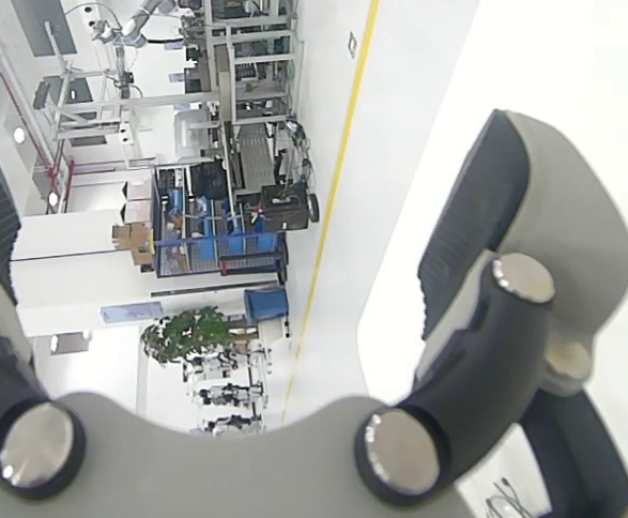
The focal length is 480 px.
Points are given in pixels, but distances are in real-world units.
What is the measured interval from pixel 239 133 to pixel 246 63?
0.86m

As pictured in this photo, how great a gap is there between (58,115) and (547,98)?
21.944 feet

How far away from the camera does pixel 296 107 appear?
14.421 ft

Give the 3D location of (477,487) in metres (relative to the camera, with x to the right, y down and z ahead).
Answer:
(0.141, 0.194, 0.566)

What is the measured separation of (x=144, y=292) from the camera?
5899mm

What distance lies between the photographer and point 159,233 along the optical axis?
5.54 metres

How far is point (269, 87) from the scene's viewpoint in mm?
4398

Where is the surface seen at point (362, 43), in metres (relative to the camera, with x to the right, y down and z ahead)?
(0.282, -1.190, 2.532)

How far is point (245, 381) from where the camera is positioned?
760.4cm

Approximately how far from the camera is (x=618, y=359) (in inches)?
13.14

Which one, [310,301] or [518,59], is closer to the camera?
[518,59]

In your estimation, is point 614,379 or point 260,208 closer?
point 614,379

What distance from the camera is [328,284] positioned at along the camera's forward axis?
421.5 centimetres

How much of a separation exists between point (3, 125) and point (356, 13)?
20.519 feet

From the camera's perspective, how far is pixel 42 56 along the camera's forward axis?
5.90m

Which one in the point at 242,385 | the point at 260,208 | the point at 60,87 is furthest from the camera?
the point at 242,385

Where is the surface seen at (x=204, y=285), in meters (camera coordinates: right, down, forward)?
(-1.383, 0.287, 6.158)

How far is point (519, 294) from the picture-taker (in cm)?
8.4

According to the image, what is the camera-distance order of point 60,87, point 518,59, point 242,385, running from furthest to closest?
1. point 242,385
2. point 60,87
3. point 518,59

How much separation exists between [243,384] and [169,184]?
10.732ft

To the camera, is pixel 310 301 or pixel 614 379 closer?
pixel 614 379

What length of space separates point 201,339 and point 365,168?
4227mm

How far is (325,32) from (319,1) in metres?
0.26
